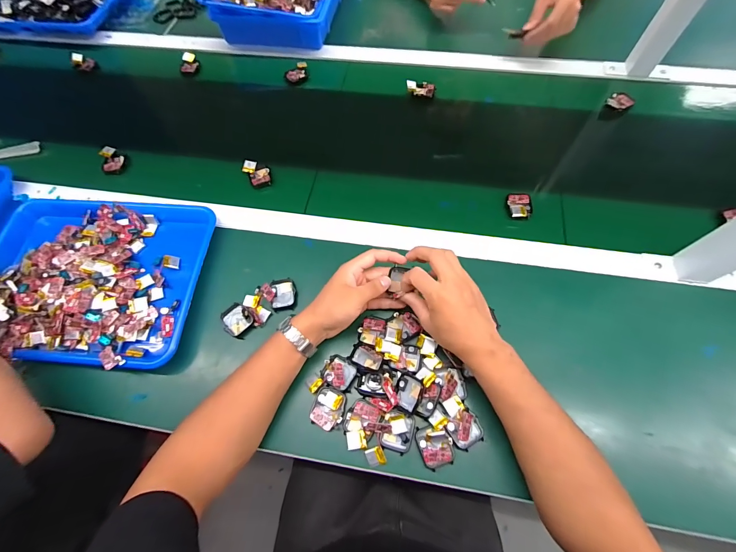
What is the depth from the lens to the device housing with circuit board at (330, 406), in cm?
41.2
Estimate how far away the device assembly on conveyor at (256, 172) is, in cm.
58.2
